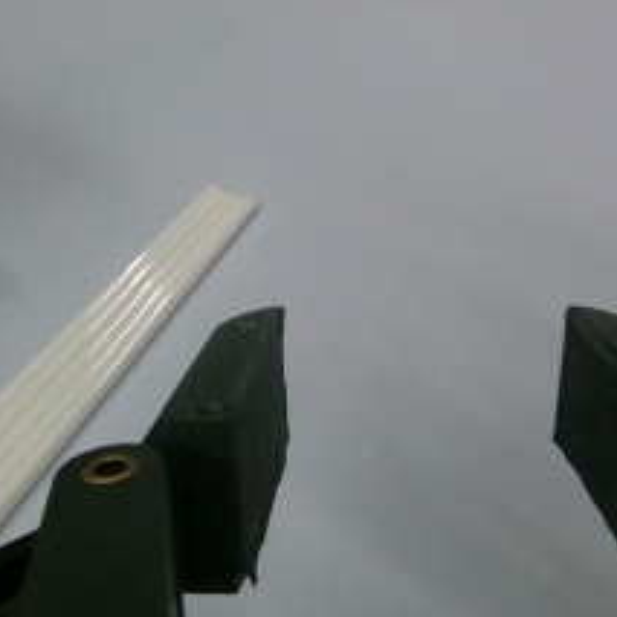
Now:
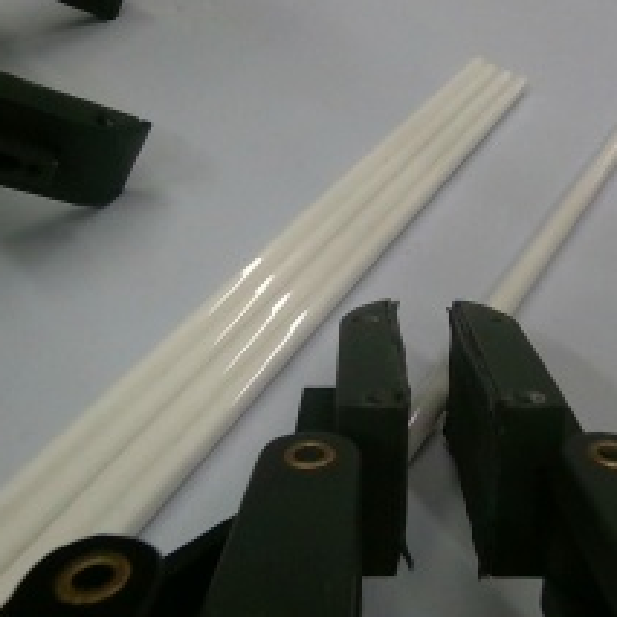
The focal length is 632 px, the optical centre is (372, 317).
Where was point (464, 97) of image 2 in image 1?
[204, 214]
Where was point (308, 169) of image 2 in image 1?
[89, 280]
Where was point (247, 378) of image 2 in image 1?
[29, 442]
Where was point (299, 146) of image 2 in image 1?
[85, 262]
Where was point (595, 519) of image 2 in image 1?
on the gripper
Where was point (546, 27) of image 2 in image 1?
[272, 151]
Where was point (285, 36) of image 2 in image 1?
[84, 170]
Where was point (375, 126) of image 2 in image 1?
[140, 241]
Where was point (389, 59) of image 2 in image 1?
[157, 185]
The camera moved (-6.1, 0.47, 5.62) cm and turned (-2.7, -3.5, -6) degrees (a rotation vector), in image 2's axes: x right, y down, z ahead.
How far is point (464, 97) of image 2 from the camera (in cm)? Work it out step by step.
Same point in image 1: (204, 214)
Lens distortion: small
With the camera's turn undone = (204, 214) rotated by (2.7, 3.5, 6) degrees = (256, 170)
Disparity in x = 256 − 464 = -208 px
Pixels from centre = 256 − 372 = -116 px
Depth = (focal length × move right − pixels from centre × move ahead) ÷ disparity = (632 × (-6.1) − (-116) × 5.62) ÷ (-208) = (-3855.2 − (-651.92)) ÷ (-208) = -3203.28 ÷ (-208) = 15.4 cm
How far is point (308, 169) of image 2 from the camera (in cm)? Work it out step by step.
Same point in image 1: (89, 280)
Lens distortion: small
With the camera's turn undone = (89, 280) rotated by (2.7, 3.5, 6) degrees = (140, 224)
Disparity in x = 140 − 308 = -168 px
Pixels from centre = 140 − 372 = -232 px
Depth = (focal length × move right − pixels from centre × move ahead) ÷ disparity = (632 × (-6.1) − (-232) × 5.62) ÷ (-168) = (-3855.2 − (-1303.84)) ÷ (-168) = -2551.36 ÷ (-168) = 15.2 cm
